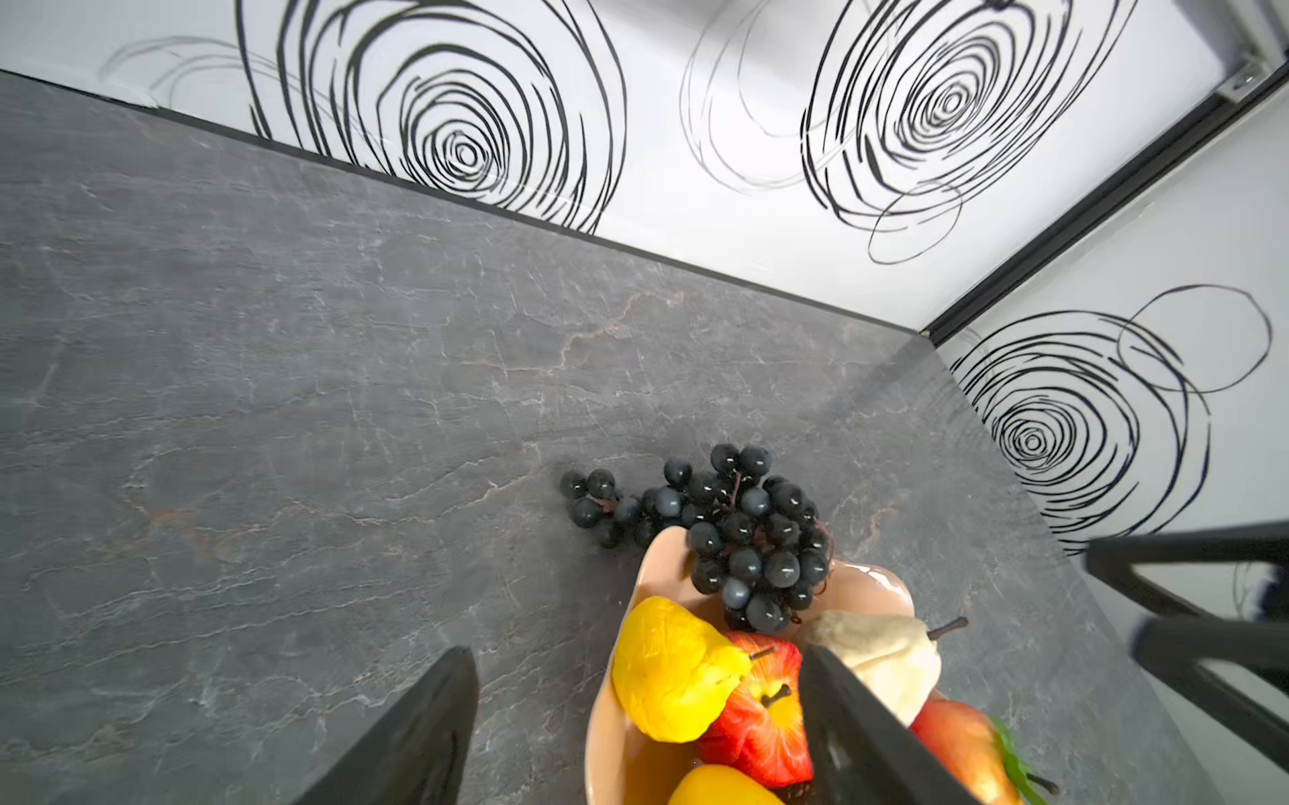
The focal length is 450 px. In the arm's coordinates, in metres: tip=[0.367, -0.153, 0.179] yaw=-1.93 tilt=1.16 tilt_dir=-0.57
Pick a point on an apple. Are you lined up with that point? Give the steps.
Apple: at (754, 739)
Going straight down, the gripper lands at: (484, 733)
Gap right in the picture ≈ 0.112 m
Gap up in the picture ≈ -0.004 m
Picture right, in the arm's axes = (cos(yaw), sin(yaw)) = (cos(-1.93), sin(-1.93)) = (-0.352, -0.936)
Picture up, in the arm's axes = (-sin(yaw), cos(yaw)) = (0.936, -0.352)
Move = gap right × picture right + gap up × picture up = 0.112 × (-0.352, -0.936) + (-0.004) × (0.936, -0.352) = (-0.043, -0.103) m
Goal = tip + move = (0.367, -0.153) + (-0.043, -0.103) = (0.324, -0.256) m
Distance to move = √((-0.043)² + (-0.103)²) = 0.112 m
Lined up (within 0.02 m)? 0.112 ≥ 0.02, so no
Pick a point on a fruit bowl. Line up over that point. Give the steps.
Fruit bowl: at (638, 769)
Going straight down, the gripper lands at: (484, 733)
Gap right in the picture ≈ 0.065 m
Gap up in the picture ≈ -0.014 m
Picture right, in the arm's axes = (cos(yaw), sin(yaw)) = (cos(-1.93), sin(-1.93)) = (-0.352, -0.936)
Picture up, in the arm's axes = (-sin(yaw), cos(yaw)) = (0.936, -0.352)
Move = gap right × picture right + gap up × picture up = 0.065 × (-0.352, -0.936) + (-0.014) × (0.936, -0.352) = (-0.036, -0.056) m
Goal = tip + move = (0.367, -0.153) + (-0.036, -0.056) = (0.331, -0.209) m
Distance to move = √((-0.036)² + (-0.056)²) = 0.067 m
Lined up to begin with (within 0.02 m)? 0.067 ≥ 0.02, so no
